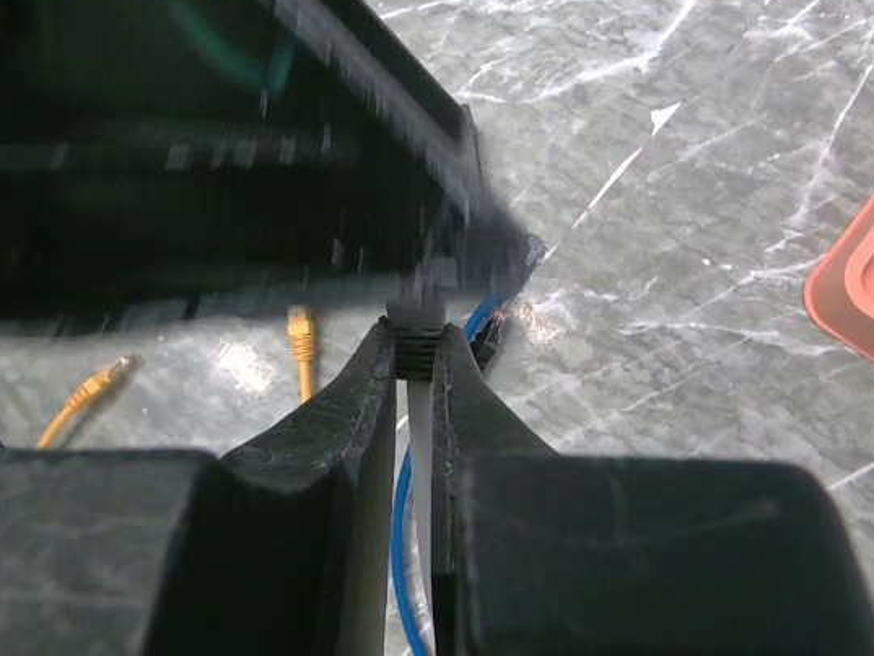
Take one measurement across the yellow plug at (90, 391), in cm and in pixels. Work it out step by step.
Real size: about 6.8 cm
Opposite edges: (41, 437), (129, 356)
Size in the image = sqrt((129 - 41)^2 + (437 - 356)^2) = 120 px
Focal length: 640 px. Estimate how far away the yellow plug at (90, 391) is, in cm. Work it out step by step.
Distance from the camera = focal length * real size / size in the image = 640 * 6.8 / 120 = 36.3 cm
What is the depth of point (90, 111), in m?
0.08
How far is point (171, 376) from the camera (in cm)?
38.8
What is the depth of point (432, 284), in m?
0.10
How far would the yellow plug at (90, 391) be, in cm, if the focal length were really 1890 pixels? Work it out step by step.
Distance from the camera = focal length * real size / size in the image = 1890 * 6.8 / 120 = 107.1 cm
